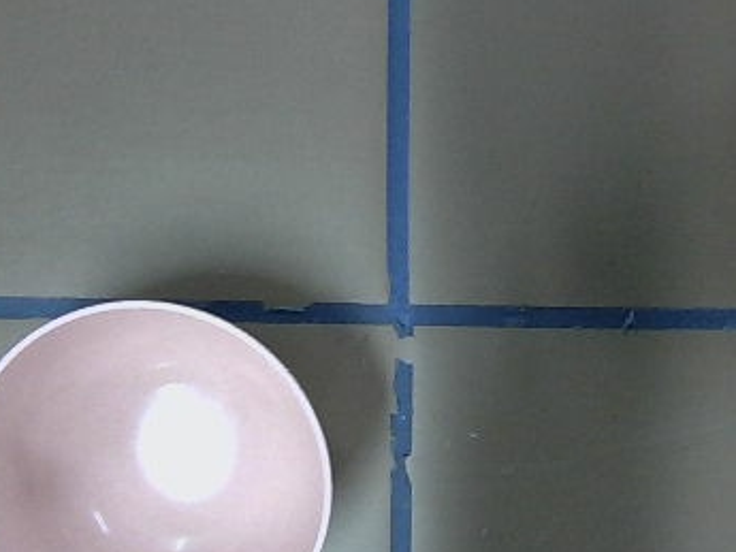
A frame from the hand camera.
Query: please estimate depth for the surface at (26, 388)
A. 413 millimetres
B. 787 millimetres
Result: A. 413 millimetres
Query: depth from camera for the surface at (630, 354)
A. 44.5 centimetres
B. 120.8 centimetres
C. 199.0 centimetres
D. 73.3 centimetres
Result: A. 44.5 centimetres
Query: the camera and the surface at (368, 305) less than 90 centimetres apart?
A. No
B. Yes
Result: B. Yes
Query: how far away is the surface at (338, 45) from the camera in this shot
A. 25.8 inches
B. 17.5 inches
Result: B. 17.5 inches
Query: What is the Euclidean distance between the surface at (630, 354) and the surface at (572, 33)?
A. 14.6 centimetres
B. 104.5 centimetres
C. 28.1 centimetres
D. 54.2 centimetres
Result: A. 14.6 centimetres
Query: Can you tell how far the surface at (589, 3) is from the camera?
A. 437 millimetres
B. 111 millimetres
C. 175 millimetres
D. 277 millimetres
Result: A. 437 millimetres
